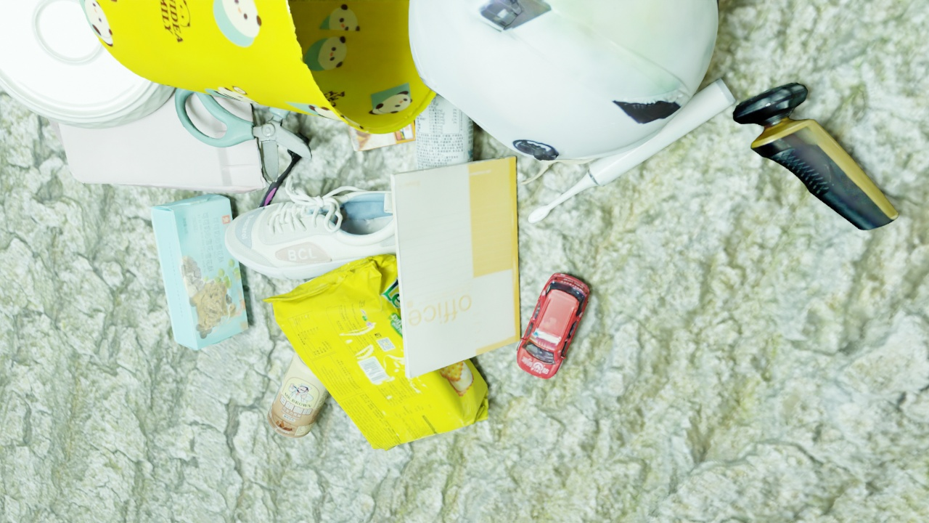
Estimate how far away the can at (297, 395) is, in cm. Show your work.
Edges: (311, 370), (281, 435)
Real span across the view ~ 8.7 cm
Apparent span = sqrt((311 - 281)**2 + (435 - 370)**2) = 72 px
Focal length ~ 670 px
Distance from the camera = focal length * real span / apparent span = 670 * 8.7 / 72 = 81.0 cm
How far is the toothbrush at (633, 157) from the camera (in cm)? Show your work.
Edges: (528, 222), (729, 89)
Real span across the view ~ 23.0 cm
Apparent span = sqrt((729 - 528)**2 + (222 - 89)**2) = 241 px
Distance from the camera = focal length * real span / apparent span = 670 * 23.0 / 241 = 63.9 cm
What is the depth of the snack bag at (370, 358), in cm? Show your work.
Edges: (327, 273), (445, 433)
Real span across the view ~ 21.8 cm
Apparent span = sqrt((445 - 327)**2 + (433 - 273)**2) = 199 px
Distance from the camera = focal length * real span / apparent span = 670 * 21.8 / 199 = 73.4 cm
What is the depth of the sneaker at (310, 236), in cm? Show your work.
Edges: (225, 232), (394, 232)
Real span across the view ~ 18.1 cm
Apparent span = 394 - 225 = 169 px
Distance from the camera = focal length * real span / apparent span = 670 * 18.1 / 169 = 71.8 cm
